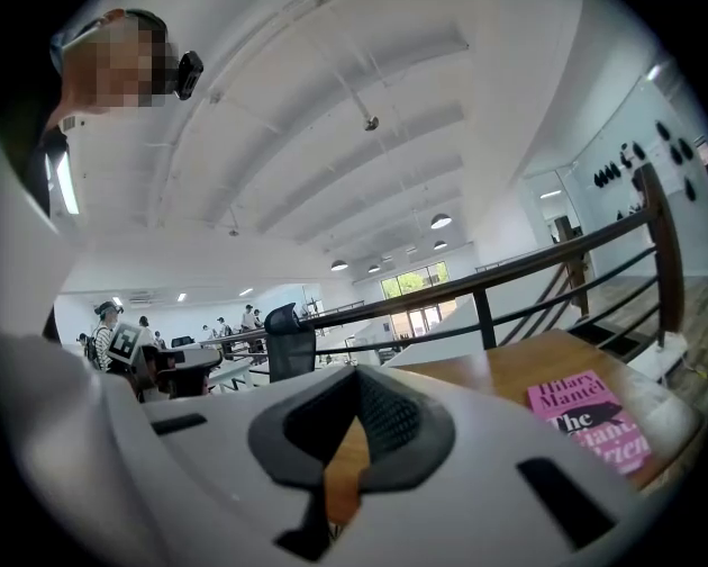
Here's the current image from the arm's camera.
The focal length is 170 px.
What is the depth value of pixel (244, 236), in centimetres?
424.8 centimetres
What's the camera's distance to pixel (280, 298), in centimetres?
533.3 centimetres
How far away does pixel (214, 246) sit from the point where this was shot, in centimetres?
380.7 centimetres
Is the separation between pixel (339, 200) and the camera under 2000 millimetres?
no
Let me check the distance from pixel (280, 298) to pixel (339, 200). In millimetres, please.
3559 millimetres
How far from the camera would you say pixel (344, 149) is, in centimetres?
267.3 centimetres
